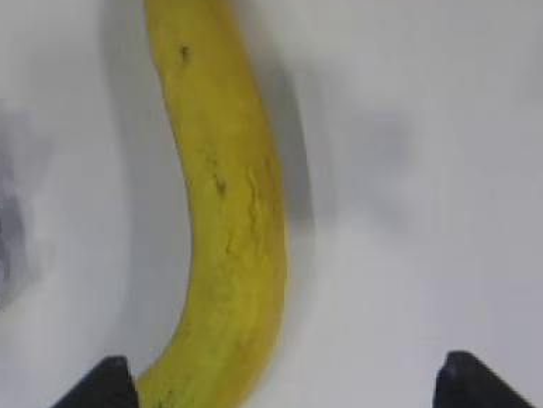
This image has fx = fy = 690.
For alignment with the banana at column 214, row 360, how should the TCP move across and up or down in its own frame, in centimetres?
2.1 centimetres to the left; 6.5 centimetres down

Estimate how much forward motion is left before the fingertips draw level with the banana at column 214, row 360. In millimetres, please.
97 millimetres

